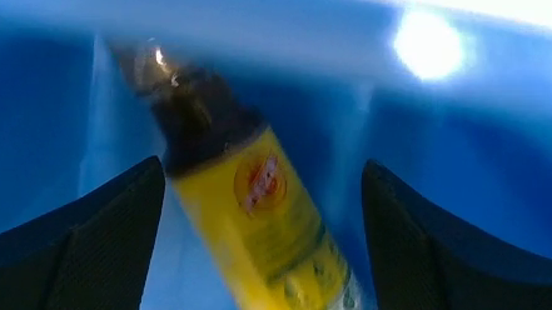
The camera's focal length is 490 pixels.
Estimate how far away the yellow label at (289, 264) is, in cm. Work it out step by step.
Actual size ≈ 3.5 cm
Edges: (235, 295), (333, 240)
Apparent size = sqrt((333 - 235)^2 + (295 - 240)^2) = 112 px
Depth = focal length * actual size / apparent size = 490 * 3.5 / 112 = 15.3 cm
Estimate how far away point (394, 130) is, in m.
0.171
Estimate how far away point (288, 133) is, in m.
0.173
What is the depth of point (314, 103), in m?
0.169
